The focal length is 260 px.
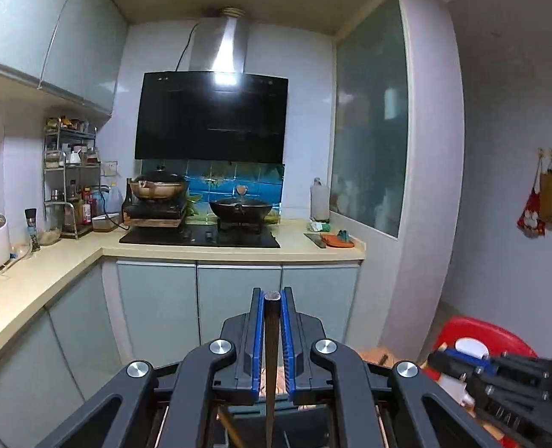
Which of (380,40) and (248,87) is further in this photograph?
(248,87)

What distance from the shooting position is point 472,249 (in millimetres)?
1805

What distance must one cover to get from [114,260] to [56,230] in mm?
367

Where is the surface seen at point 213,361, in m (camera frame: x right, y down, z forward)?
(-0.019, 0.041, 0.070)

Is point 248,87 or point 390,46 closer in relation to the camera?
point 390,46

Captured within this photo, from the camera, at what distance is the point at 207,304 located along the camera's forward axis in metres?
1.103

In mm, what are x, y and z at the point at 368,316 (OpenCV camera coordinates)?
(429, 421, 1110)

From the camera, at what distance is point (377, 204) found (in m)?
1.126

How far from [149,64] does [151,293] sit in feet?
4.463

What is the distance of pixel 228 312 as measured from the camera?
1.130 meters

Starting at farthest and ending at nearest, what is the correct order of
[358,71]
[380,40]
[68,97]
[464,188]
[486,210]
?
[464,188]
[486,210]
[358,71]
[380,40]
[68,97]

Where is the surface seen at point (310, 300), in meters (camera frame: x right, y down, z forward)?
(0.165, 0.359, 1.199)

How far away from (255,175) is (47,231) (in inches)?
47.77

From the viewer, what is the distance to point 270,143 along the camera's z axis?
145.2 cm

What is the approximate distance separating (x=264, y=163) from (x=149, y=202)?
0.667 m

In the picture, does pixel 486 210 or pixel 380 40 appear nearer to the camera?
pixel 380 40

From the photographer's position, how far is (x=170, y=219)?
3.739 ft

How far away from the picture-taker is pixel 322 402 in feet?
0.216

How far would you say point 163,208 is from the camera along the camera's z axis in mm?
1151

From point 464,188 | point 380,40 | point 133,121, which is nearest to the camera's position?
point 380,40

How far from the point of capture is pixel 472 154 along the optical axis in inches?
70.29

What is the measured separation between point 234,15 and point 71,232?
155.2cm

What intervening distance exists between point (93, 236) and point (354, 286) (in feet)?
4.317
